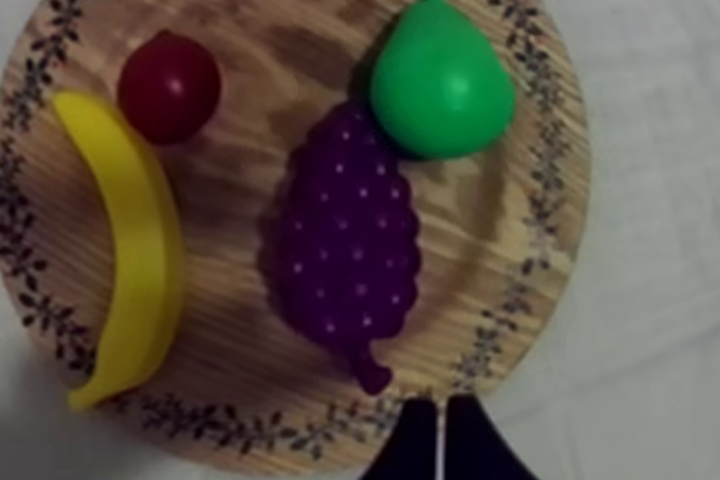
(1) Judging by the image, how wide do you think the pear located at (442,88) is?
A) 0.070 metres
B) 0.043 metres
Solution: A
(2) Which of these is closer to the viewer: the pear located at (442,88) or the wooden board located at (249,404)?
A) the pear
B) the wooden board
Solution: A
(3) Range to the small red fruit located at (168,88)?
A) 0.546 metres
B) 0.259 metres
C) 0.123 metres
Solution: B
